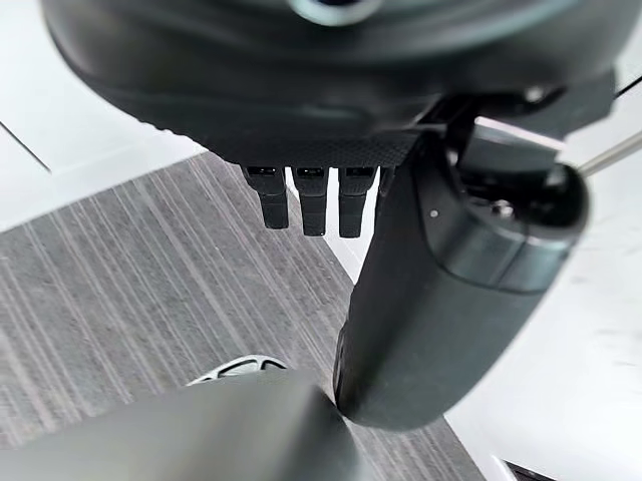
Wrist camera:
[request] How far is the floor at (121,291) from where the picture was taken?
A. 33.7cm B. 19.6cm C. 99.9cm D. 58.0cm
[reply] D.
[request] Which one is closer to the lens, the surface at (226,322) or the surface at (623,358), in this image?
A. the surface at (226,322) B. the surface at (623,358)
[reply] B.
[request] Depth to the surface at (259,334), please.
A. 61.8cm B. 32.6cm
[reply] A.
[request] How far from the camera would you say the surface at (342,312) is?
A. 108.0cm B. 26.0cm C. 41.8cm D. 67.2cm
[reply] D.
